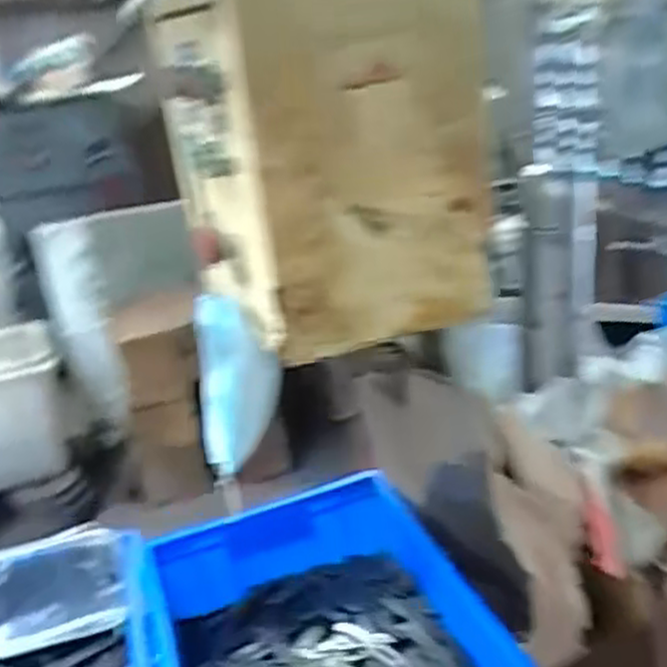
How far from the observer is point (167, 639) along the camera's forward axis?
0.855 meters

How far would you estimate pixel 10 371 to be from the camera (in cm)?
224.5

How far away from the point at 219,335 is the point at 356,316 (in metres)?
0.165

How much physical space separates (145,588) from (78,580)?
0.235ft

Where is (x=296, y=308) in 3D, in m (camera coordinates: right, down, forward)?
(-0.029, -0.020, 0.636)

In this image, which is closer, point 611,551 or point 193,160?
point 611,551

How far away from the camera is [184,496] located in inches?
88.66

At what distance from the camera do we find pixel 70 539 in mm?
881

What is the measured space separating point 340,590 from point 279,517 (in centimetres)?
11.4

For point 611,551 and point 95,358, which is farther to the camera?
point 95,358

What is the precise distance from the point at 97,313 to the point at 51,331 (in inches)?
8.72

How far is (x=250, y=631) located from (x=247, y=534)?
0.116 metres

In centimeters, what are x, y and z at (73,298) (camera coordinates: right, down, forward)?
(-80.2, -10.6, 248.2)

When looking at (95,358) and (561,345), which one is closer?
(561,345)

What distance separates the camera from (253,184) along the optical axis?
2.080 feet

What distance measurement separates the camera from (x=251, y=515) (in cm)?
94.1

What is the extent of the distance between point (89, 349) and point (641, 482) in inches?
82.25

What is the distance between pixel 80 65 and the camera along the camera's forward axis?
8.845 feet

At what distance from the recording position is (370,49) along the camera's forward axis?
0.640 meters

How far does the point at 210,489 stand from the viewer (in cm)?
223.0

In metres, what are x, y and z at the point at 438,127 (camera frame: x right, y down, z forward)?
(0.089, -0.175, 0.673)

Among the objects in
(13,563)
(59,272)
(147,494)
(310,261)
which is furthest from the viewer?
(59,272)

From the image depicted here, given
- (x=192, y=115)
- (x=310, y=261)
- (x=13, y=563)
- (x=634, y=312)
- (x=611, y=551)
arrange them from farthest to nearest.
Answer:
(x=634, y=312) → (x=13, y=563) → (x=192, y=115) → (x=310, y=261) → (x=611, y=551)
